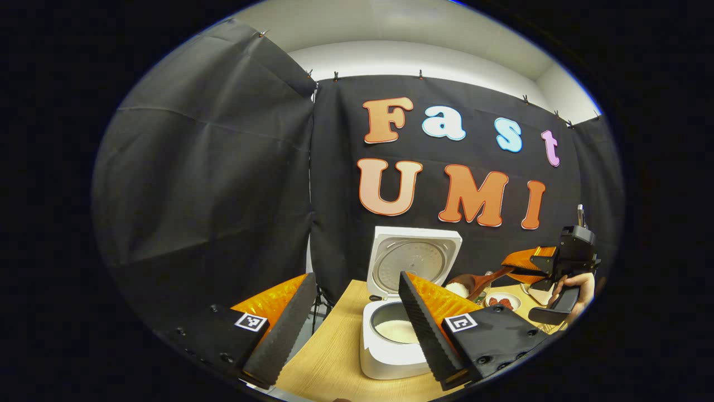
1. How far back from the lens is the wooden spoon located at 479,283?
221mm
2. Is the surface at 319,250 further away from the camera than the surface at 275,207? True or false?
True
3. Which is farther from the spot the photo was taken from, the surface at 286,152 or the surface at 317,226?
The surface at 317,226
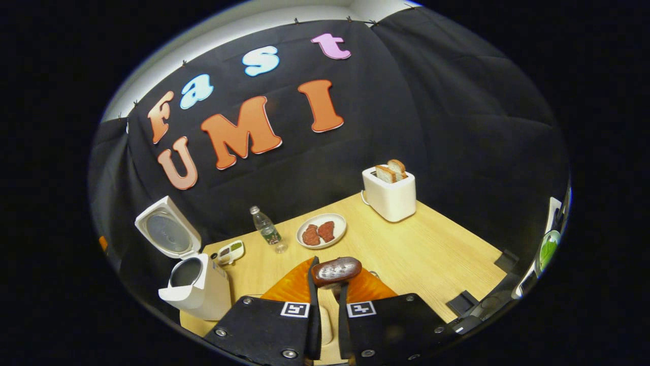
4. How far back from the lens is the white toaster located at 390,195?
469mm
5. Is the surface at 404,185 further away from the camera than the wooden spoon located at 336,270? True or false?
True
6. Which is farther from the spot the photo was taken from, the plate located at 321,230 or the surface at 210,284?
The plate located at 321,230
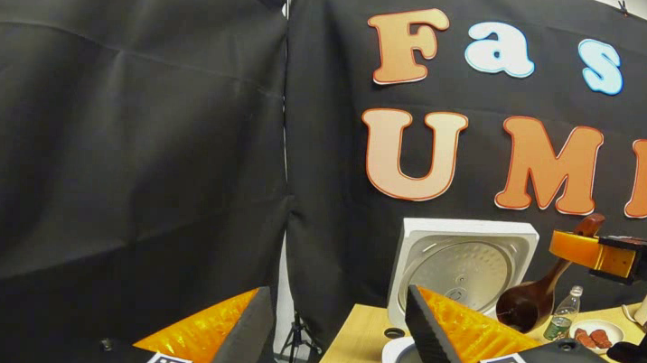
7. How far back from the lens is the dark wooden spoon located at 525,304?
246mm
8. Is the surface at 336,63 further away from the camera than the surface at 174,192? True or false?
True
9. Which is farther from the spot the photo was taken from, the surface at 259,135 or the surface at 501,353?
The surface at 259,135
